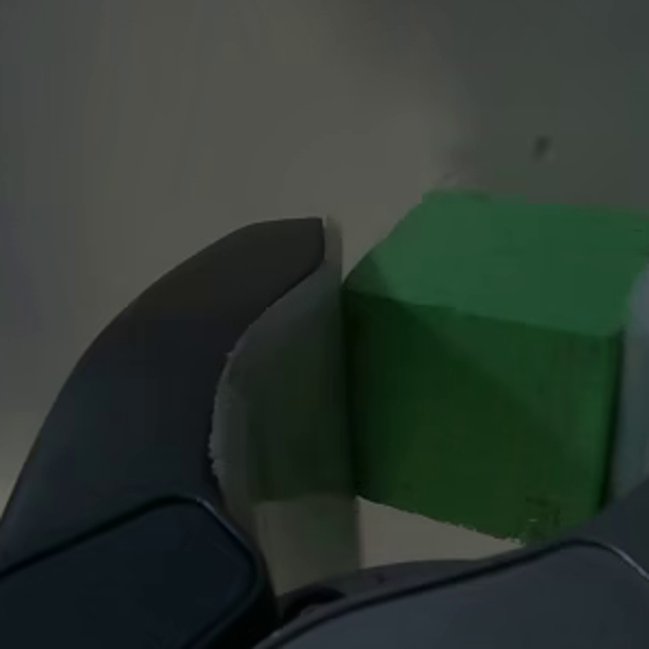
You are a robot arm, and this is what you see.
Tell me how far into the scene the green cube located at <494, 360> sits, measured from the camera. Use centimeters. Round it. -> 10cm.
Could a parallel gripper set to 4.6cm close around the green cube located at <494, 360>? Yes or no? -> Yes.
